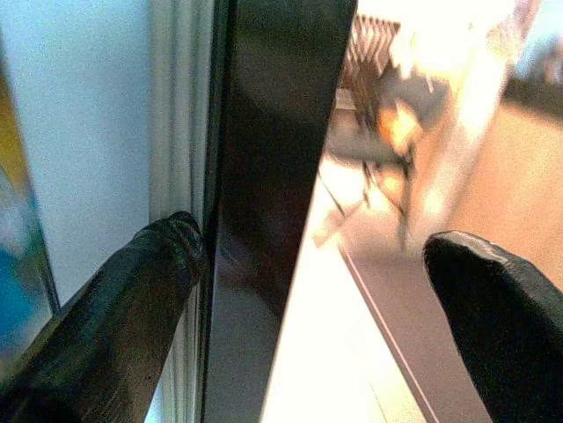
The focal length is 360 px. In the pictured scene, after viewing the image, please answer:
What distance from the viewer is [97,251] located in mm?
105

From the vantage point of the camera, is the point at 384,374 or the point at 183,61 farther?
the point at 384,374

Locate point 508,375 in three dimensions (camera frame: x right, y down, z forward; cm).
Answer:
(4.4, 3.2, 6.9)

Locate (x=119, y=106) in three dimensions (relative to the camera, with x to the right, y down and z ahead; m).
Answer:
(-0.038, -0.024, 0.083)

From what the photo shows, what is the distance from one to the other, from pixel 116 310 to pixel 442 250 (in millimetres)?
77

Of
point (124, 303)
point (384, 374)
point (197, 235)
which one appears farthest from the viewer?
point (384, 374)

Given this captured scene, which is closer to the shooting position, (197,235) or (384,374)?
(197,235)

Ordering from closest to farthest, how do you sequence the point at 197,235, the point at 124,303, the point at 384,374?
1. the point at 124,303
2. the point at 197,235
3. the point at 384,374

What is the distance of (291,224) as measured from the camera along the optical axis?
92 millimetres

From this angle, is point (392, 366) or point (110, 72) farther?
point (392, 366)

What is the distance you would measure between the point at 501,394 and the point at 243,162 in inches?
2.81

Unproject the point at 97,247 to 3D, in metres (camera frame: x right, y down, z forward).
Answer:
(-0.055, 0.012, 0.105)

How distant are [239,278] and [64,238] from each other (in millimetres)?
54

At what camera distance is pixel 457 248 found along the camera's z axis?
87 millimetres

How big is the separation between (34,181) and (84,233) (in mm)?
19

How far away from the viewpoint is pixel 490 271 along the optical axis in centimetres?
7.4

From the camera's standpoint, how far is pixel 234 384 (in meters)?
0.13

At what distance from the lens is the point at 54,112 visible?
8.3cm

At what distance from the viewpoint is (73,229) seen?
10.2 cm

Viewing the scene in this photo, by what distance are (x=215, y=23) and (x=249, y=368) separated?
106mm

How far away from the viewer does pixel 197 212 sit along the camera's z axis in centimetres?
9.4

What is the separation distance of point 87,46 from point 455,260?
0.10m

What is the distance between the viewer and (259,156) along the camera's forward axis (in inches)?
3.19
